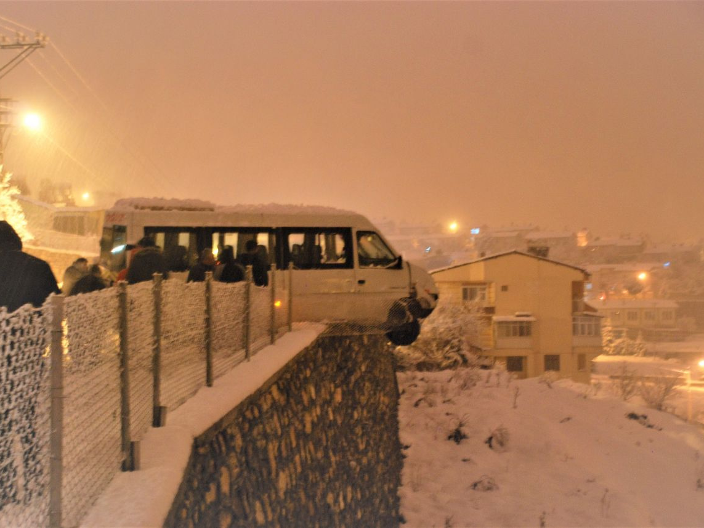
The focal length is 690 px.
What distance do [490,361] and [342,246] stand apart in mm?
20198

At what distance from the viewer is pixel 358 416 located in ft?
33.6

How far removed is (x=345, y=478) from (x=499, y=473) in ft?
18.3

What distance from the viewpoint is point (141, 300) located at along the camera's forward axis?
14.2ft

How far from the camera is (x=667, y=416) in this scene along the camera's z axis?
21.3m

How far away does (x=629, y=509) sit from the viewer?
41.2 feet

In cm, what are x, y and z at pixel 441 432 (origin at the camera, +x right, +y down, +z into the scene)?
(191, 360, 1481)

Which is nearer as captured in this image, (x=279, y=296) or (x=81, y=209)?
(x=279, y=296)

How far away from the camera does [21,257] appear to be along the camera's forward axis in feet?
13.4

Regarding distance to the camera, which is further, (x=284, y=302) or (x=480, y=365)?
(x=480, y=365)

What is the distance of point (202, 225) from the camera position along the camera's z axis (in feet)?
42.4

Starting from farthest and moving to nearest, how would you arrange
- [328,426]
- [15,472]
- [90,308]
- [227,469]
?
1. [328,426]
2. [227,469]
3. [90,308]
4. [15,472]

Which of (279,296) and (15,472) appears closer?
(15,472)

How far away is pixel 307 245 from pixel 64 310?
33.9 ft

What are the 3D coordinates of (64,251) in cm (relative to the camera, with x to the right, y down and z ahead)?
(-1364, -61, 3287)

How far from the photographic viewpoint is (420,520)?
11.0 meters

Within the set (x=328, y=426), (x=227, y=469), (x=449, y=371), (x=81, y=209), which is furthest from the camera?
(x=81, y=209)

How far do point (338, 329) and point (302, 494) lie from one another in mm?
6063

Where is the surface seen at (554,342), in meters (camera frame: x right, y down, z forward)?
(10.29, 3.99, 35.25)

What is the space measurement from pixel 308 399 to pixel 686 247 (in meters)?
58.7

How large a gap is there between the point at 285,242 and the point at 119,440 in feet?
31.6

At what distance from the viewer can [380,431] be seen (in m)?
11.8

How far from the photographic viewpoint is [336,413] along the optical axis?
882 centimetres
